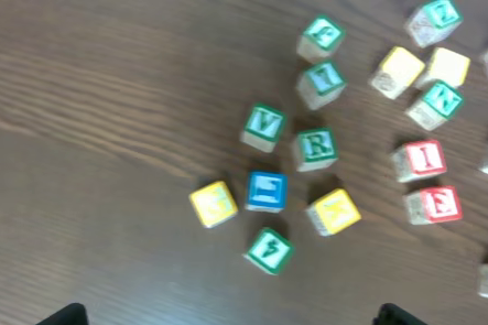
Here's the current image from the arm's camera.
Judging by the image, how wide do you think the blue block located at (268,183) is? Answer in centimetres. 3.2 centimetres
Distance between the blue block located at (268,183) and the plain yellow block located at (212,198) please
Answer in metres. 0.050 metres
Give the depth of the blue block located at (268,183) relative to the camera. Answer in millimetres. 310 millimetres
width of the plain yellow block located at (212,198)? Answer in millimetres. 33 millimetres
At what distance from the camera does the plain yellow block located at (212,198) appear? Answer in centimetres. 30.7 centimetres
